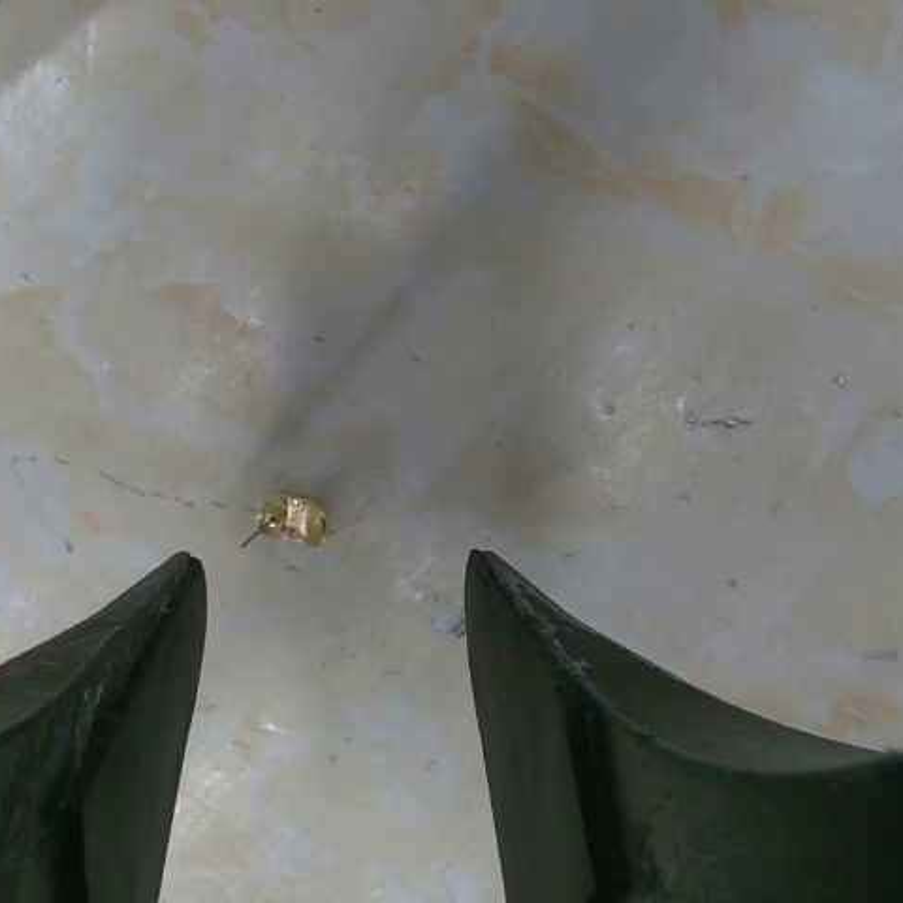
camera to the gold stud at <290, 520> distance pls
a: 6.4 inches b: 4.2 inches
a
Side offset from my fingertips to the gold stud at <290, 520>? (Unit: inches)
0.4 inches to the left
